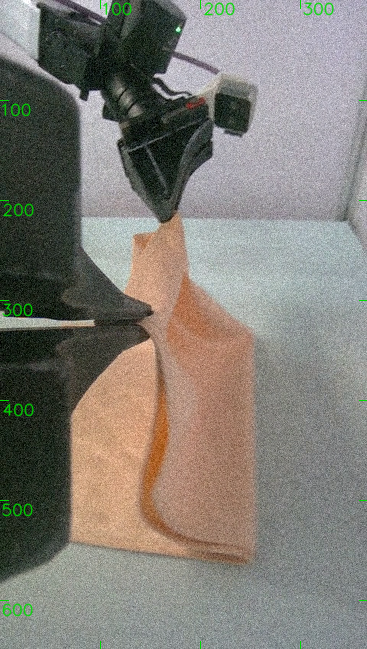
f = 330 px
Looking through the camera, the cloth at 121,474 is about 0.269 meters away.
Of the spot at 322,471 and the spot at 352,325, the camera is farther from the spot at 352,325.
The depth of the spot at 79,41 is 0.349 meters.
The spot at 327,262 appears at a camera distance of 0.573 meters.
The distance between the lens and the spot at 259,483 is 0.259 meters.
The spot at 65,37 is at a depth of 0.347 meters.
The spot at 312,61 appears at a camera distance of 0.655 meters.
